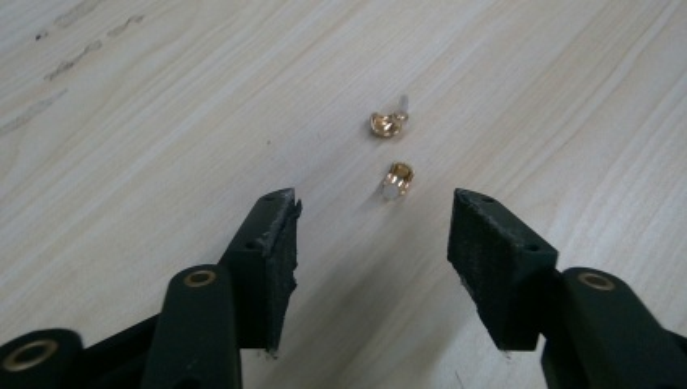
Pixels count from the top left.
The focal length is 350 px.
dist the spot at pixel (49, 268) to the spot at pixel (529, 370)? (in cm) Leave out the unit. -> 17.9
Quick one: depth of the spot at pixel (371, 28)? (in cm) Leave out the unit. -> 16.4
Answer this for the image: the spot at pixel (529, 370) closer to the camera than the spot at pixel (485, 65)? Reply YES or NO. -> YES
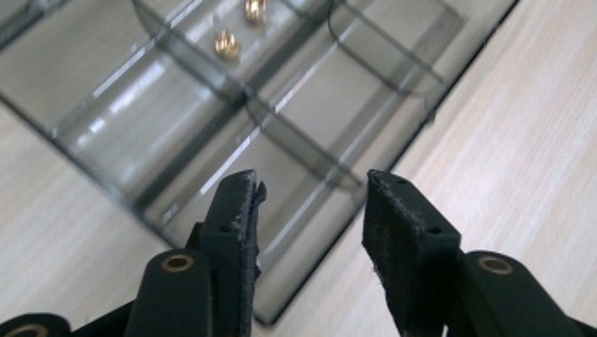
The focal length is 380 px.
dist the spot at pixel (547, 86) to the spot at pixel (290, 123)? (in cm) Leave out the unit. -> 14.1
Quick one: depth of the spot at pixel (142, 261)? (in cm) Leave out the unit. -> 14.9
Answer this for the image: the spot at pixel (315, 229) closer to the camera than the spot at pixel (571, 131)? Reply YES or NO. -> YES
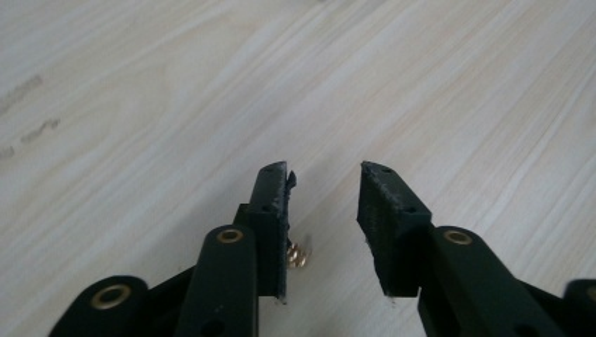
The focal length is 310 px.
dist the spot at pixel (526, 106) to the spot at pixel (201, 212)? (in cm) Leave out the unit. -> 18.0
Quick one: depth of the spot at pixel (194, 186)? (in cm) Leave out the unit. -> 14.3
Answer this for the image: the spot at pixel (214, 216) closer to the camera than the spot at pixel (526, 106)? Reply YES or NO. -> YES
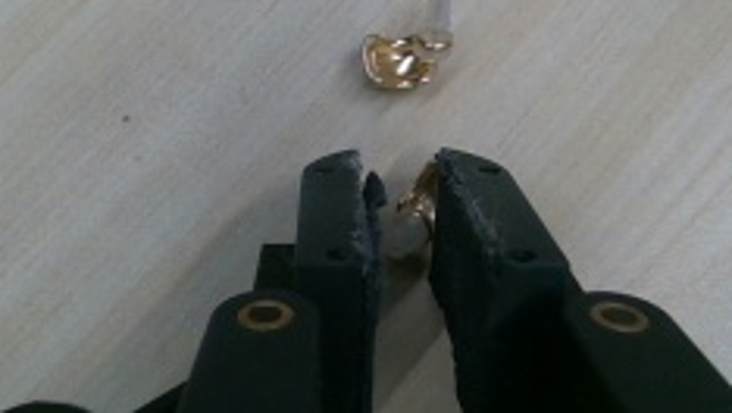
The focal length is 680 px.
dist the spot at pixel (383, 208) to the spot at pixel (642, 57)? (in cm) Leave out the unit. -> 5.9
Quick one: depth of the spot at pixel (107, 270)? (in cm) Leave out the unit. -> 11.4
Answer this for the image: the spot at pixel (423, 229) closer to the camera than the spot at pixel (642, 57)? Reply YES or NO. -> YES
